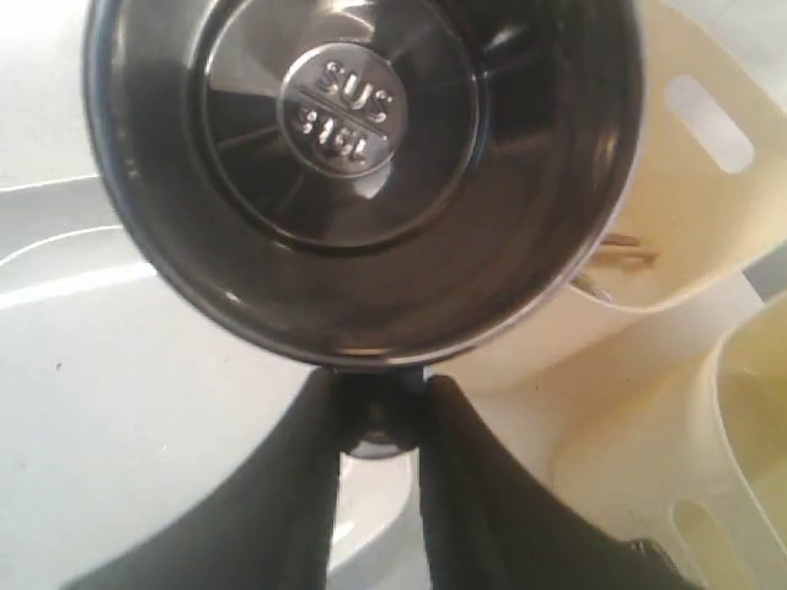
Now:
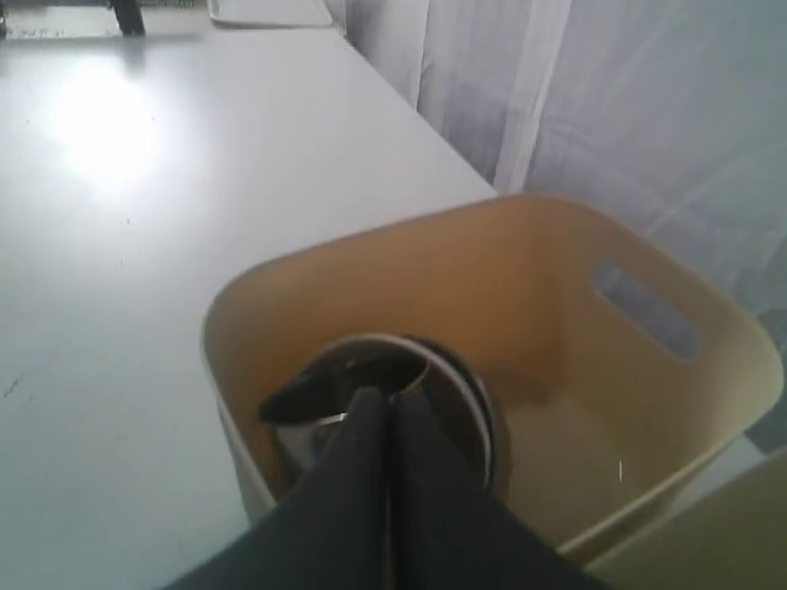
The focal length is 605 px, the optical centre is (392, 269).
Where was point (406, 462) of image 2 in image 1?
on the gripper
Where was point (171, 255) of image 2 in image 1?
out of view
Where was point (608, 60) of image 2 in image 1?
out of view
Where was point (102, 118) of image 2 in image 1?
out of view
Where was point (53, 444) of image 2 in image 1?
out of view
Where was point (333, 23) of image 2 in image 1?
out of view
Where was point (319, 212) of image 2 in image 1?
out of view
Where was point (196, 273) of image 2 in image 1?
out of view
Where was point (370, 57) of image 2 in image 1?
out of view
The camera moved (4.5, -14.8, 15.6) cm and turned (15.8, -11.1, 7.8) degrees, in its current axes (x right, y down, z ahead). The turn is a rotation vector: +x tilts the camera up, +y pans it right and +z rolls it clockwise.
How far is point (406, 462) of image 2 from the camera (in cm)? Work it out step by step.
In image 1: it moves with the camera, so can't triangulate
Depth by eye ≈ 8.9 cm
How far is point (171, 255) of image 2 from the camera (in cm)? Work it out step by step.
In image 1: out of view, so can't triangulate
Depth by eye ≈ 51.6 cm
